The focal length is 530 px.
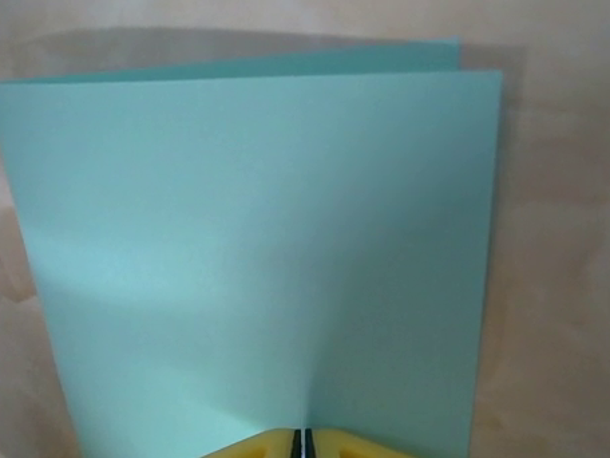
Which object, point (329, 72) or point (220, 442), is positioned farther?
point (220, 442)

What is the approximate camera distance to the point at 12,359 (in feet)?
0.476

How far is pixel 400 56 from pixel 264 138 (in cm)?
2.4

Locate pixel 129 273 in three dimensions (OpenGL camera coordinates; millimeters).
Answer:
(-36, -9, -107)

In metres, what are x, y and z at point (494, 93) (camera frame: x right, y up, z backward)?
(0.023, 0.016, -0.065)

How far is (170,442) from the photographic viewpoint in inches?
4.50

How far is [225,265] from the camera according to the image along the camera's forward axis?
0.093 metres

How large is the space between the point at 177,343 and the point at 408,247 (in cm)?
5.4

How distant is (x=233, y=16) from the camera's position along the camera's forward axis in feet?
0.268

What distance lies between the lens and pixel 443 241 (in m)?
0.072

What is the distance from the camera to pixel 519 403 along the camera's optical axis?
7.2cm

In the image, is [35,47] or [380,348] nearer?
[380,348]

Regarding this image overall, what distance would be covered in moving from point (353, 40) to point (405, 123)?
0.044ft

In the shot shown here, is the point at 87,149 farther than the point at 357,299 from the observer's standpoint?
Yes

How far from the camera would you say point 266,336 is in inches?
3.64

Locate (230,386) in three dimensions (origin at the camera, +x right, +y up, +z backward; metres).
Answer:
(-0.014, -0.030, -0.100)

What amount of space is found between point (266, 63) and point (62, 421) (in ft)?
0.373

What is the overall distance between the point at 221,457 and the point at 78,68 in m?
0.077

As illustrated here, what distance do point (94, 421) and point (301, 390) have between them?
0.220 feet

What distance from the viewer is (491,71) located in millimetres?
64

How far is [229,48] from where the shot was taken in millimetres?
83
